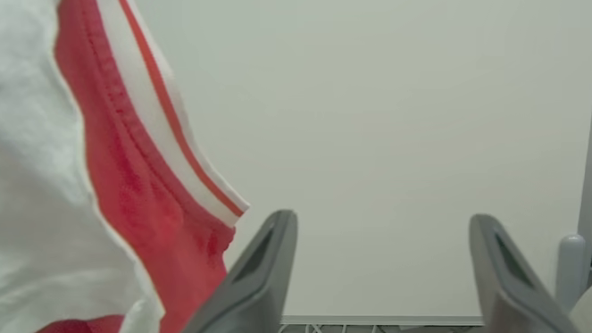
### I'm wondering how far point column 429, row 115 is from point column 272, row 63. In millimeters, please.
233 millimetres

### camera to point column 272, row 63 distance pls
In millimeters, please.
651 millimetres

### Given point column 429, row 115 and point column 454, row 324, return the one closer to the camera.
Point column 429, row 115

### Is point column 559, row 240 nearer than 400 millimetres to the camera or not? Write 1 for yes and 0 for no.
0

